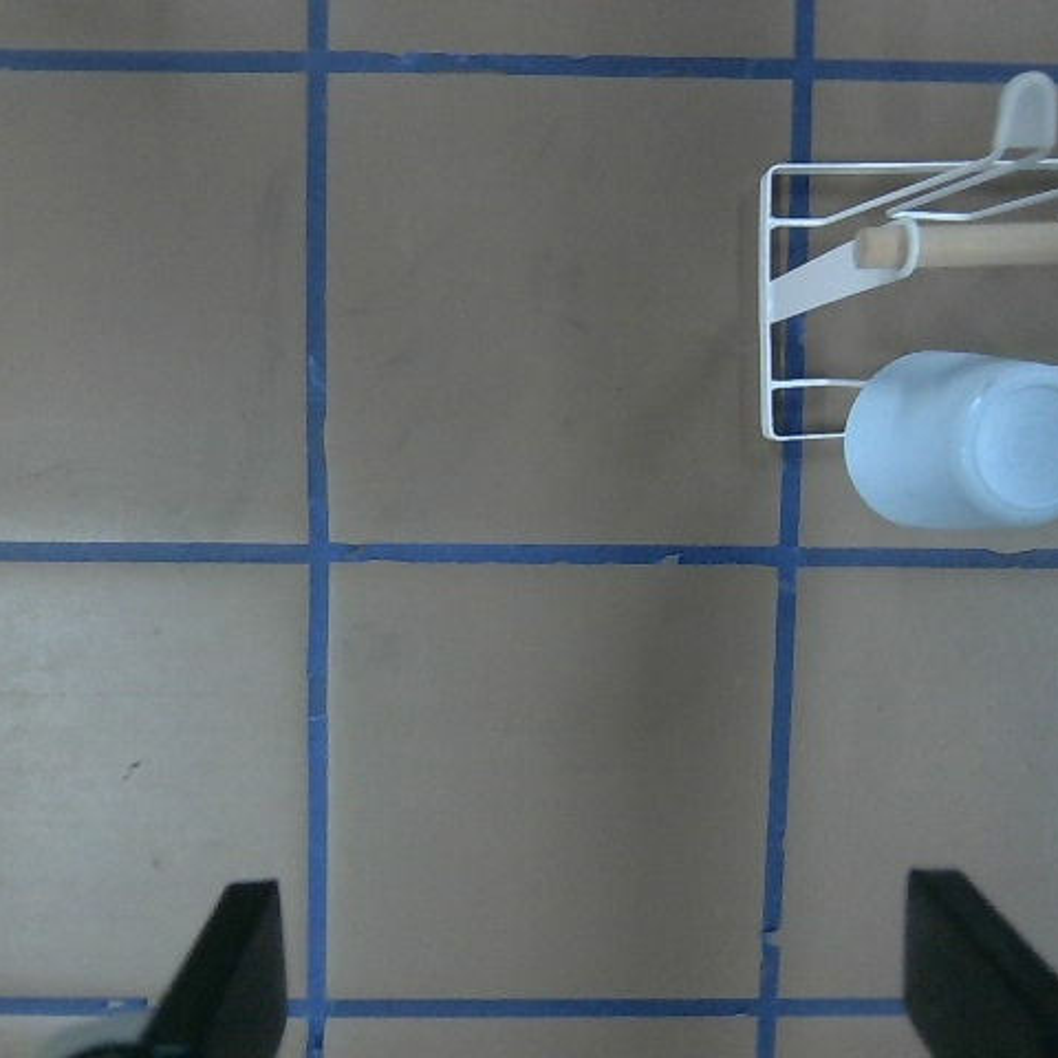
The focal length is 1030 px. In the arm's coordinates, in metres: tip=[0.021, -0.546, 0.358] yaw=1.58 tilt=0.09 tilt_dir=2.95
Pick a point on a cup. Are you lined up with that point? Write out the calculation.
Cup: pixel (959, 439)
Spot straight below the gripper: (525, 626)
Offset right in the image ≈ 0.152 m
Offset up in the image ≈ 0.081 m
Image right, in the arm's axes = (cos(yaw), sin(yaw)) = (cos(1.58), sin(1.58)) = (-0.009, 1.000)
Image up, in the arm's axes = (-sin(yaw), cos(yaw)) = (-1.000, -0.009)
Move = offset right × image right + offset up × image up = 0.152 × (-0.009, 1.000) + 0.081 × (-1.000, -0.009) = (-0.082, 0.151) m
Target = tip + move = (0.021, -0.546) + (-0.082, 0.151) = (-0.061, -0.395) m
Length of the move = √((-0.082)² + 0.151²) = 0.172 m
Lined up (within 0.02 m)? 0.172 ≥ 0.02, so no
